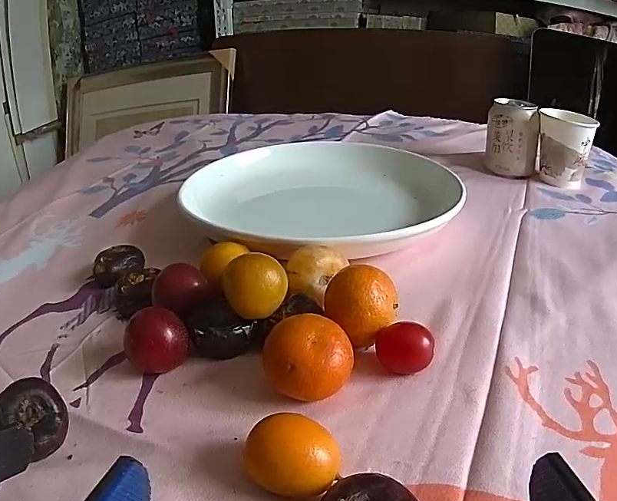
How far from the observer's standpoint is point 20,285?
1.205 ft

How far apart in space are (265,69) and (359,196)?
1052 millimetres

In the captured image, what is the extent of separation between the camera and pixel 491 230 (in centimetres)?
40.2

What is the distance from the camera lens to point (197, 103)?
1.397 metres

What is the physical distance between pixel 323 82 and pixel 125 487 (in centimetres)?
136.6

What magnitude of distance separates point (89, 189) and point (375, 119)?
0.443 meters

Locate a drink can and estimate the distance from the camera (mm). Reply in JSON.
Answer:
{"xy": [512, 137], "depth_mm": 506}

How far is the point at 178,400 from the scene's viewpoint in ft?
0.791

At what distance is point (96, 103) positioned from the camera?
1480mm

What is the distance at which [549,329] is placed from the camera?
0.271 meters

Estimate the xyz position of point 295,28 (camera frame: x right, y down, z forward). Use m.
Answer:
(-0.050, -0.685, 1.342)

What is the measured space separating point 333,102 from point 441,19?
0.439 meters

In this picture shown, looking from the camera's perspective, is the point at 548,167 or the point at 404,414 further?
the point at 548,167

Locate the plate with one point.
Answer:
[216,218]

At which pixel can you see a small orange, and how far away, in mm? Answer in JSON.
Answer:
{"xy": [291, 454], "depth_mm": 174}

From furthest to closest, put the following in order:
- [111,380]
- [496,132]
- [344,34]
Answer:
[344,34] > [496,132] > [111,380]

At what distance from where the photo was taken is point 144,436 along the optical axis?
0.216m

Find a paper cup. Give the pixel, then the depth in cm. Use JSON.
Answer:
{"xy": [565, 145], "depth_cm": 46.8}

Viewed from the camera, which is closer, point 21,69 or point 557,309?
point 557,309

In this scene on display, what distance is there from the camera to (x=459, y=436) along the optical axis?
205 mm

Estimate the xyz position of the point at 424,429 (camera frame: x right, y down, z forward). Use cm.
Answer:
(5.6, 8.5, 21.1)
